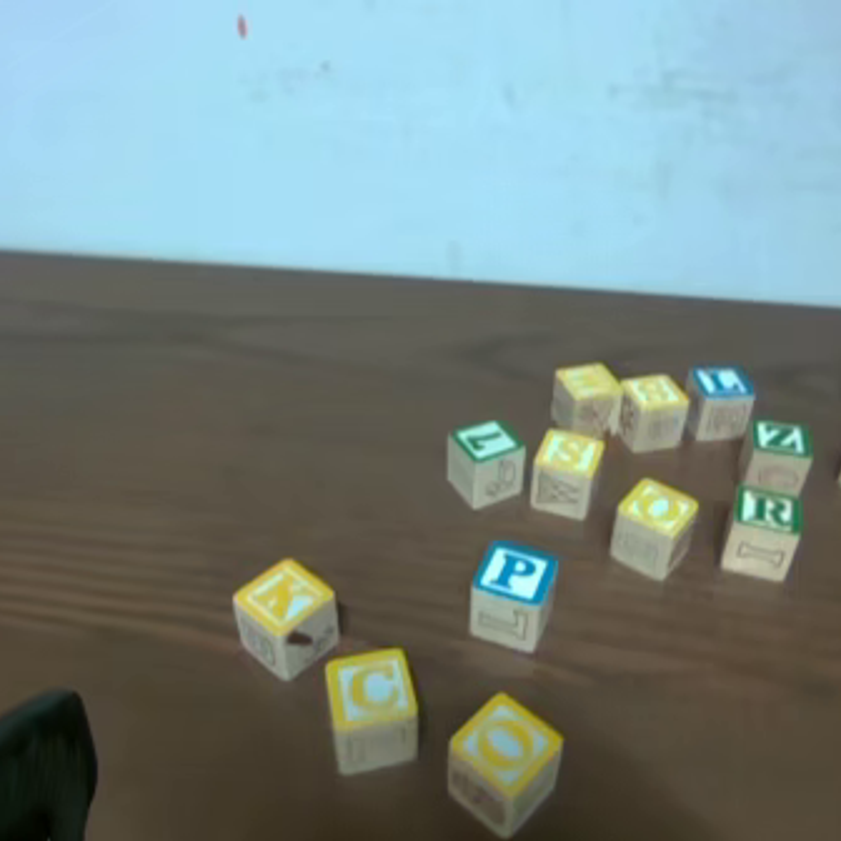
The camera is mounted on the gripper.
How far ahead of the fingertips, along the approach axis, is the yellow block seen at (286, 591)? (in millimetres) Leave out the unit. 198
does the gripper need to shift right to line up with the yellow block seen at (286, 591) nope
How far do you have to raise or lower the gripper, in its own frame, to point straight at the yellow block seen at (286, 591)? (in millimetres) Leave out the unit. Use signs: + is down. 123
